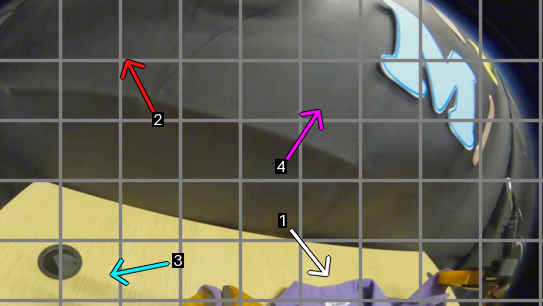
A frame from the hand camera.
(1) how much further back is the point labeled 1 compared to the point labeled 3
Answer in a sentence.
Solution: It's 17.8 cm deeper.
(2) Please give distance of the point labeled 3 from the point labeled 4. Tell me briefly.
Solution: Around 40.9 cm.
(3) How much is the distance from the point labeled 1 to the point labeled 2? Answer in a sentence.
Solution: The distance is about 54.7 cm.
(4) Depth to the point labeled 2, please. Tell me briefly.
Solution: Roughly 24.7 cm from the viewpoint.
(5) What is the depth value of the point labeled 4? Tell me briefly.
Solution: 34.9 cm from the camera.
